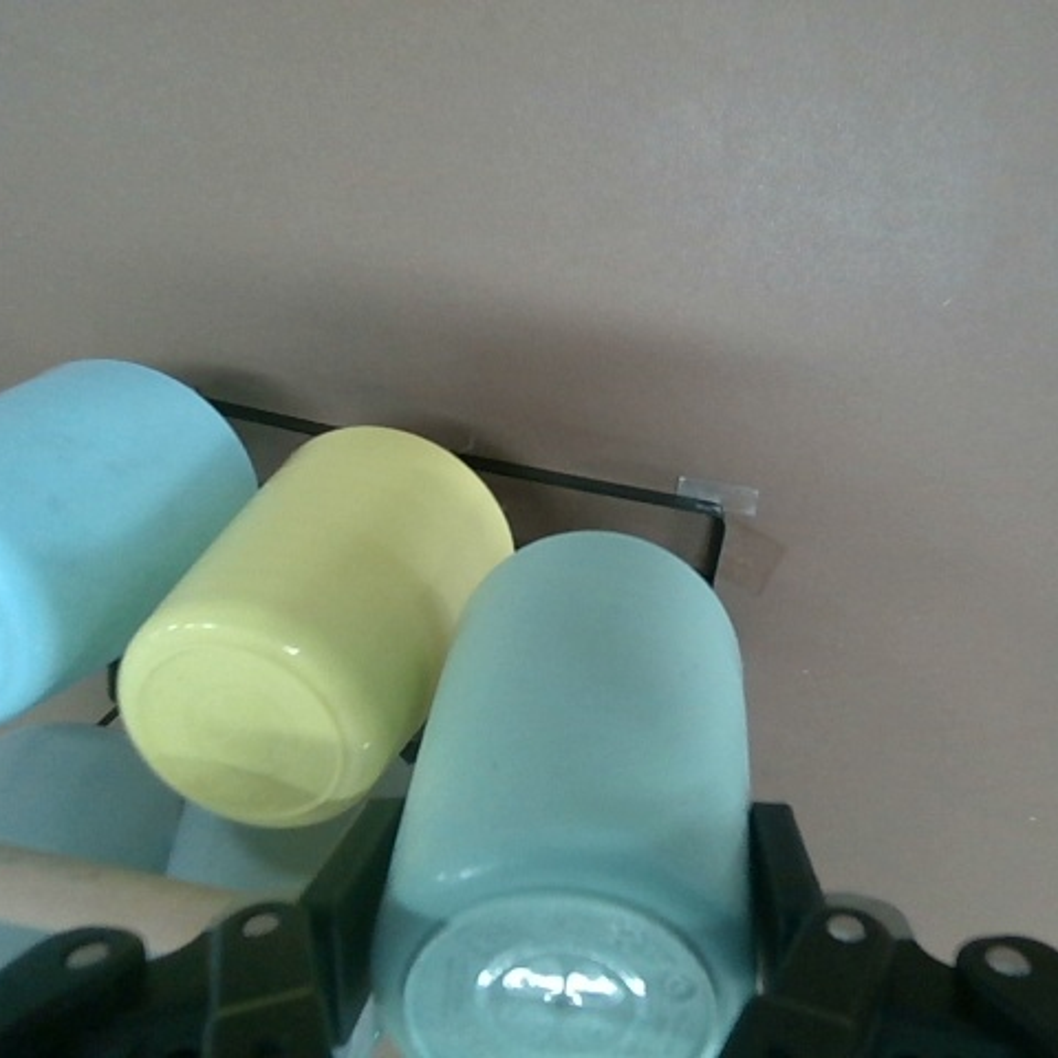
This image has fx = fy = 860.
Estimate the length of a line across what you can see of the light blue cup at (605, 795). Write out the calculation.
True size ≈ 5.6 cm
Edges: (411, 795), (748, 795)
Apparent size = 748 - 411 = 337 px
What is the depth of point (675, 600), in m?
0.18
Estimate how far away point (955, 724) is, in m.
0.35
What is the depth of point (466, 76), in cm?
27.9
